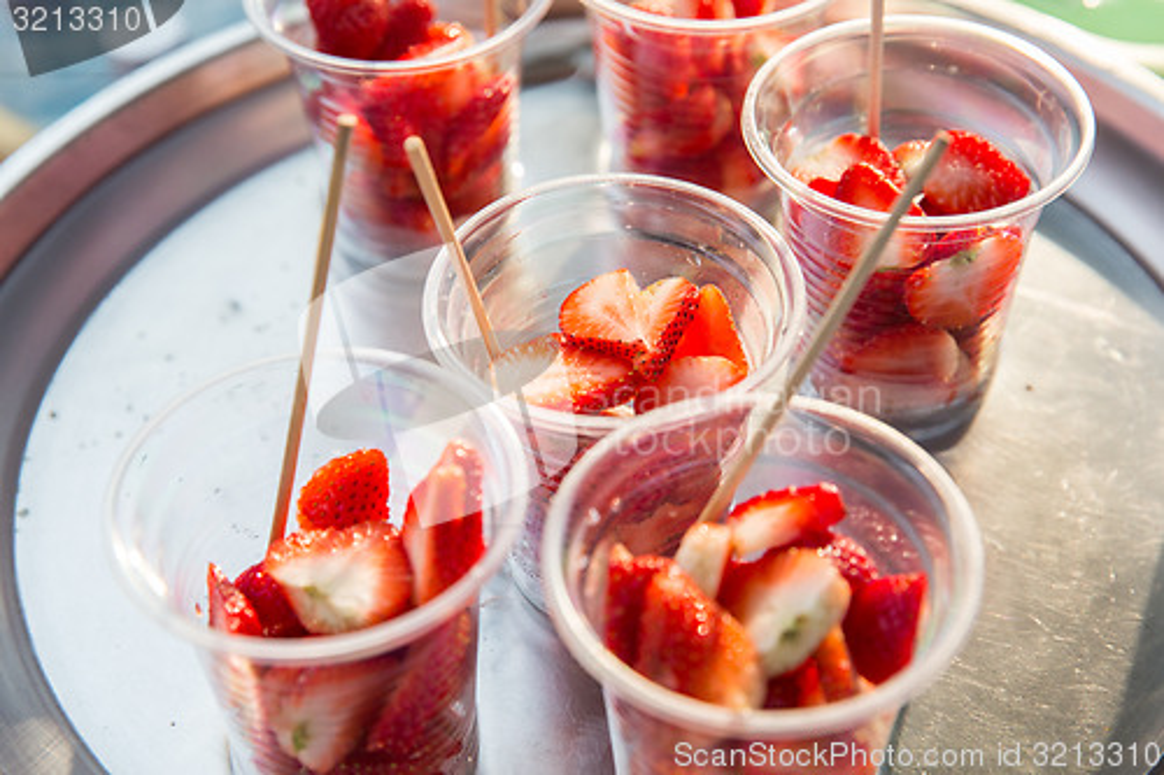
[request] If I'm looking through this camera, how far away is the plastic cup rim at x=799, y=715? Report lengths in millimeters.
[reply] 312
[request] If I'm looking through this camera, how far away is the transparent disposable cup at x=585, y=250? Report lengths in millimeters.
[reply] 436
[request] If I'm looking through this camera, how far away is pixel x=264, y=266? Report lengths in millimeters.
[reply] 495
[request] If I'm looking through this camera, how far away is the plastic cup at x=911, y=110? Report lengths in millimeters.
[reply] 488
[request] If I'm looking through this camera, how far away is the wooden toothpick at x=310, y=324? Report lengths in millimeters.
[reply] 355
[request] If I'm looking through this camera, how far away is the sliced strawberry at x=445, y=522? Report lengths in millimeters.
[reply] 342
